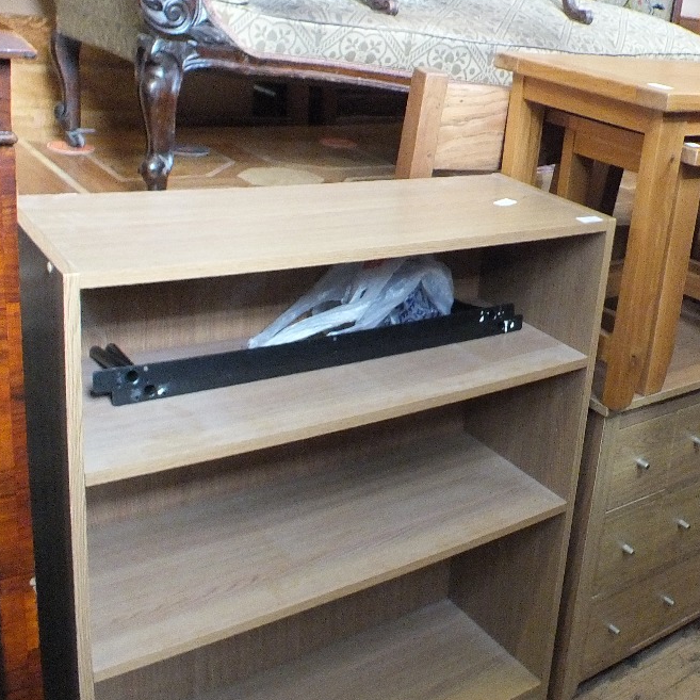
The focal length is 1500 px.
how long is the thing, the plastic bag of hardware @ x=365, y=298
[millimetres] 339 mm
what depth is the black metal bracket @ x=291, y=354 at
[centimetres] 223.9 cm
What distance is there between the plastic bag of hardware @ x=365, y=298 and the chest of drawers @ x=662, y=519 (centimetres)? 69.1 cm
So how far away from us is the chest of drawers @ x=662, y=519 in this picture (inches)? 105.1 in
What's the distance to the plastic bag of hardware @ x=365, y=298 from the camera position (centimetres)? 240.5 cm
